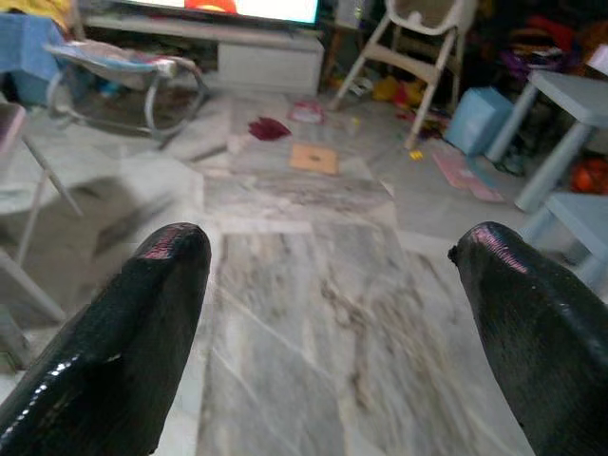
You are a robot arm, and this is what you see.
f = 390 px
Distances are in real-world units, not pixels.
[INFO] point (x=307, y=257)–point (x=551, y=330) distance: 119.0 cm.
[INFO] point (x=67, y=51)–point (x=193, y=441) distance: 137.5 cm.
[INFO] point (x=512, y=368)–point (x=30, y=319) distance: 114.1 cm.
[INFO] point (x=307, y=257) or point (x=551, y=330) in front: Point (x=551, y=330).
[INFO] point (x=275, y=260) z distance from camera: 121.9 cm.
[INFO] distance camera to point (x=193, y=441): 80.2 cm.
